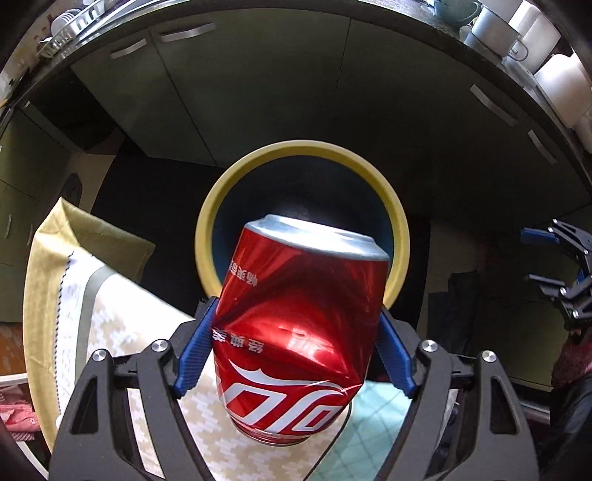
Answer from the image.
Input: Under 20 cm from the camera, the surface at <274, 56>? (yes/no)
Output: no
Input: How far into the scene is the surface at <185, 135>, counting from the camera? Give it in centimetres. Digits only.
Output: 66.8
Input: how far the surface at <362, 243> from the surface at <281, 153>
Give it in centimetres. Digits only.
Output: 19.8
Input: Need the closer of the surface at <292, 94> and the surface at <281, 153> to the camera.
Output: surface at <281, 153>
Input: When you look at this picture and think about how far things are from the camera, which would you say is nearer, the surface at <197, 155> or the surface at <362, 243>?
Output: surface at <362, 243>
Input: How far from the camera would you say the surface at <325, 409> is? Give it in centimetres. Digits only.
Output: 7.9
